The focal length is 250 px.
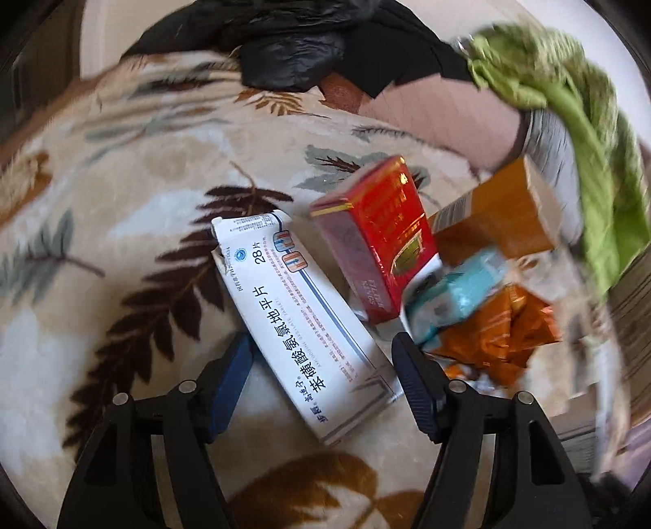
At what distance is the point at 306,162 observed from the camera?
0.221m

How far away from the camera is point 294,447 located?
3.64 inches

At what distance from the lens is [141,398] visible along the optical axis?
0.081 meters

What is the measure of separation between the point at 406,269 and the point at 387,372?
50mm

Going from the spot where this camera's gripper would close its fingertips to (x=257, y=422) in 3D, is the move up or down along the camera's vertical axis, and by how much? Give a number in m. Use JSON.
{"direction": "down", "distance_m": 0.033}

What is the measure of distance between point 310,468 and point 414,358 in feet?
0.228

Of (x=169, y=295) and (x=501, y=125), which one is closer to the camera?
(x=169, y=295)

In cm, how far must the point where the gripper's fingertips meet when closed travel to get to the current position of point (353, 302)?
2.4

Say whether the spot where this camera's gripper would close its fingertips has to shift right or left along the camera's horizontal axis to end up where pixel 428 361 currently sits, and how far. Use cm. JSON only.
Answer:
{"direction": "right", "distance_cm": 4.1}

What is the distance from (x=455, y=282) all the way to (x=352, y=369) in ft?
0.209

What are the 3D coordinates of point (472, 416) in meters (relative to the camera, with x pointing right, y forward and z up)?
(0.045, 0.056, -0.044)

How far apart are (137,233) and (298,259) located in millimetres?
103

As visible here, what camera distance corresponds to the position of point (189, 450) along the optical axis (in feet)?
0.152

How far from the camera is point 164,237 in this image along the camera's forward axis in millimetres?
129

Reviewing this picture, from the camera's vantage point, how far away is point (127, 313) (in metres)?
0.099

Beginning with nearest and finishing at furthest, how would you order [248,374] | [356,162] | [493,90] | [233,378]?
[233,378] < [248,374] < [356,162] < [493,90]

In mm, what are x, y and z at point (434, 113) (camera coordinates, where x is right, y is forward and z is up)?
(221, 393, 316)

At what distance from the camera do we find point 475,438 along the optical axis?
0.048 meters

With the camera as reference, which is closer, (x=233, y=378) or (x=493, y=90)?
(x=233, y=378)

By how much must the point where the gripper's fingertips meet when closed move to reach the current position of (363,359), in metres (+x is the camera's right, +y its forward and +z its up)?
(0.019, -0.020, -0.006)

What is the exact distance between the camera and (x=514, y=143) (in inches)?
16.16

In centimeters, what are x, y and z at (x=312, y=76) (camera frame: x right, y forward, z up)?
(-2.0, 32.0, 31.9)

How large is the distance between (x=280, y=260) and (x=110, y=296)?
0.100m

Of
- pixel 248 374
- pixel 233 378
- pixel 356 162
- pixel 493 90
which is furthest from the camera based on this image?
pixel 493 90

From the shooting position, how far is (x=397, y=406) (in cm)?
11.7

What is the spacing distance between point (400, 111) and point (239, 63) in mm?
311
